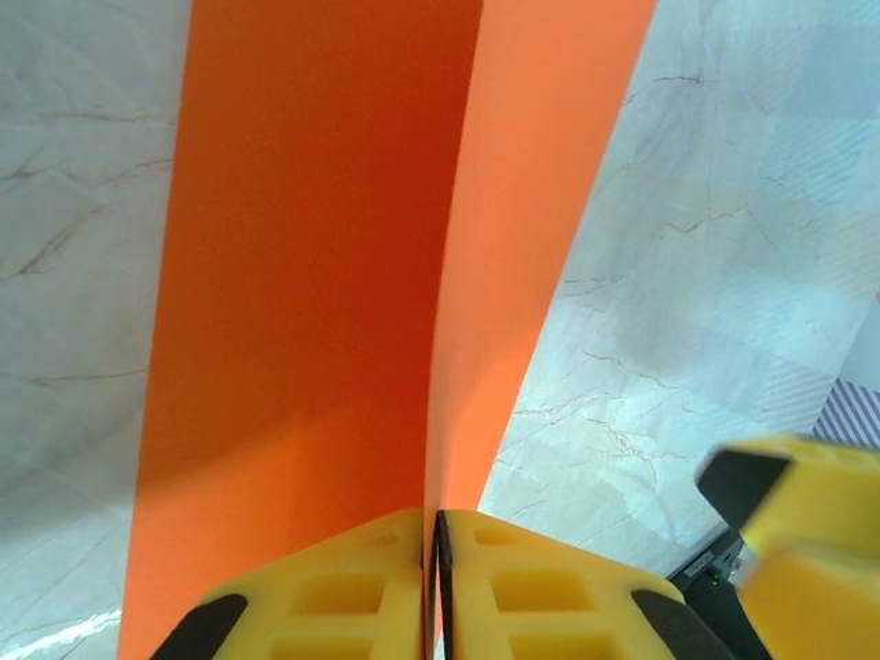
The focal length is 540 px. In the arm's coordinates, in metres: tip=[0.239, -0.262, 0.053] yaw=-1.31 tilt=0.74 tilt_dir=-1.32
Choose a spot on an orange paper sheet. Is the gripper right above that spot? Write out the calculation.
Orange paper sheet: pixel (337, 117)
Spot straight below the gripper: (324, 441)
Gap right in the image: about 0.008 m
Gap up in the image: about 0.064 m
Image right, in the arm's axes = (cos(yaw), sin(yaw)) = (cos(-1.31), sin(-1.31)) = (0.258, -0.966)
Image up, in the arm's axes = (-sin(yaw), cos(yaw)) = (0.966, 0.258)
Move = gap right * image right + gap up * image up = 0.008 * (0.258, -0.966) + 0.064 * (0.966, 0.258) = (0.064, 0.009) m
New position = tip + move = (0.239, -0.262) + (0.064, 0.009) = (0.303, -0.253) m
Length of the move = sqrt(0.064^2 + 0.009^2) = 0.065 m
Lined up (within 0.02 m)? 0.065 >= 0.02, so no
